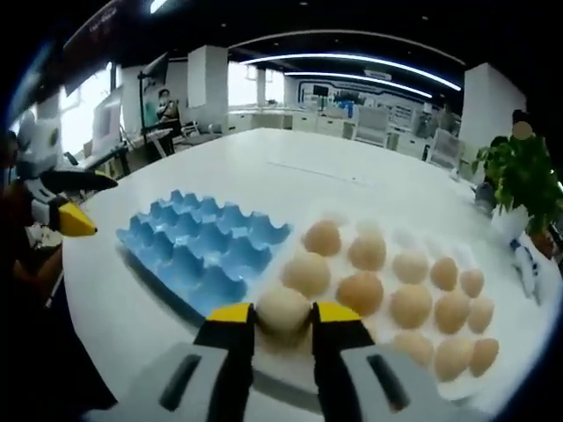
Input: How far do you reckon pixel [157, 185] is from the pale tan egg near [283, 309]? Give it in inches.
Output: 18.4 inches
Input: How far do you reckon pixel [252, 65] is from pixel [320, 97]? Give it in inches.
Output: 98.8 inches
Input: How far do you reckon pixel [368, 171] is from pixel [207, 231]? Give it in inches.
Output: 18.5 inches
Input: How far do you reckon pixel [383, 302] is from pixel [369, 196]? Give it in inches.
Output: 11.0 inches
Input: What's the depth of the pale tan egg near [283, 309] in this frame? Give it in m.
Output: 0.102 metres
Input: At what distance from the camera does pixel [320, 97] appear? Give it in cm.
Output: 479.2 centimetres
